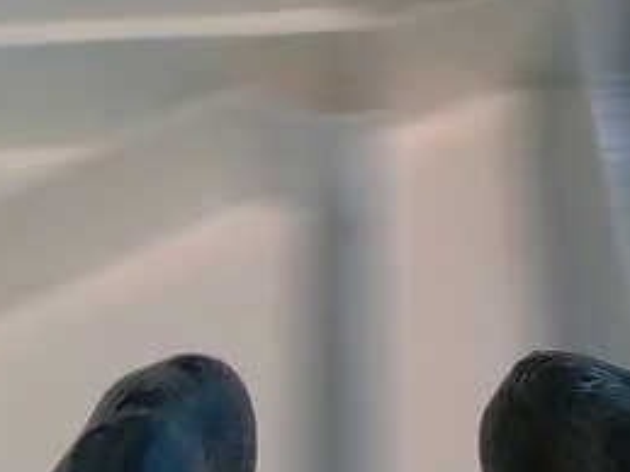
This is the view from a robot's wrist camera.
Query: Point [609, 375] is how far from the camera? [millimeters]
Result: Roughly 86 millimeters.
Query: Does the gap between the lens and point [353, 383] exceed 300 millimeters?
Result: no
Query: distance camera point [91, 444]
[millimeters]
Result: Looks like 75 millimeters.
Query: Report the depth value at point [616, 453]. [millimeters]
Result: Estimated at 74 millimeters.
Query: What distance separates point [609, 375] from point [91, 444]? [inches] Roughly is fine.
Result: The distance is about 2 inches.
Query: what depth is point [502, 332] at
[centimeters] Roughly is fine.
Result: 16 centimeters, roughly.
